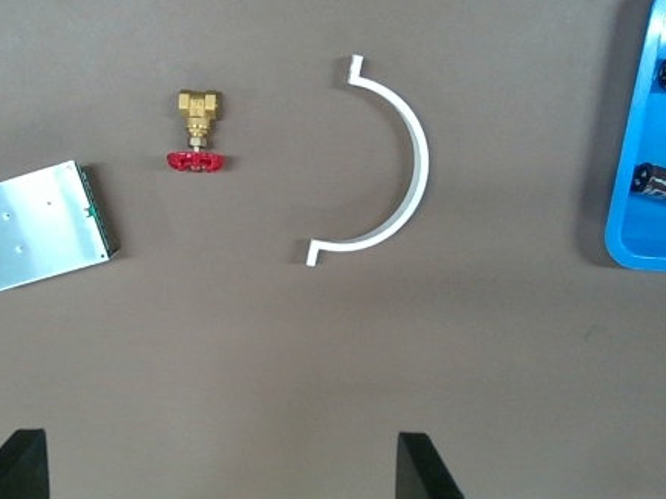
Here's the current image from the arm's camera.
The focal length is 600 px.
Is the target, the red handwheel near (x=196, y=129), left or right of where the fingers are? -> left
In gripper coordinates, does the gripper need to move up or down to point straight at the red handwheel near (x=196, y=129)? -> up
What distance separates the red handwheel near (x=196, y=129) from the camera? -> 541 millimeters
